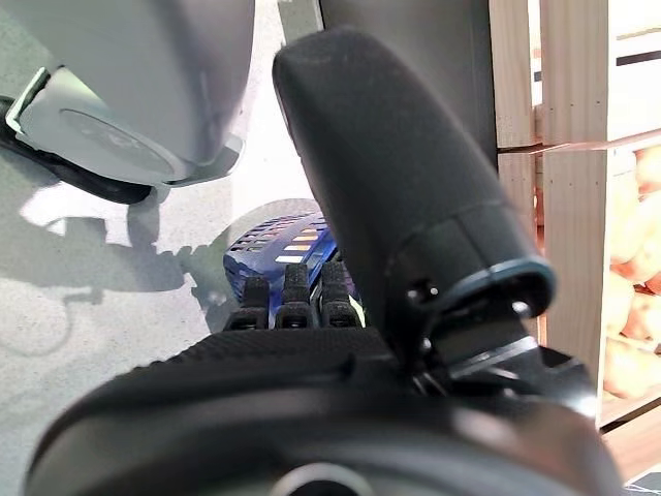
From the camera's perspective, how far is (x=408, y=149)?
2.45 inches

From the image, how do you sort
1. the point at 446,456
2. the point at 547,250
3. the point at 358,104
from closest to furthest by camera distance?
1. the point at 446,456
2. the point at 358,104
3. the point at 547,250

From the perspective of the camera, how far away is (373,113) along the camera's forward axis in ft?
0.219

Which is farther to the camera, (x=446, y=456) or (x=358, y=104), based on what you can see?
(x=358, y=104)

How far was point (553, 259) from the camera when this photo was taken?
33.1 centimetres

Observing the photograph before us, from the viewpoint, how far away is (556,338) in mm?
355

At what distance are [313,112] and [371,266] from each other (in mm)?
40

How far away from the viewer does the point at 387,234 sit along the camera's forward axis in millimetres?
58

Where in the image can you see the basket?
[275, 242]

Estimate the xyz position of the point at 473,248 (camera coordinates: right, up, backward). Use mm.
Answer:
(25, -1, -53)

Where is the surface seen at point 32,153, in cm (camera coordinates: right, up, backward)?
(-35.9, 10.7, -37.6)

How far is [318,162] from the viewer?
0.240 ft

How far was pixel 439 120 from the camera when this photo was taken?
0.065 m

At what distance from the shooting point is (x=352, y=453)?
0.044 metres

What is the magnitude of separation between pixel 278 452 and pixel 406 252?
0.122ft

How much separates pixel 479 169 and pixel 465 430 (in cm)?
4.5

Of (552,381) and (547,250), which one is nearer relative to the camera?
(552,381)
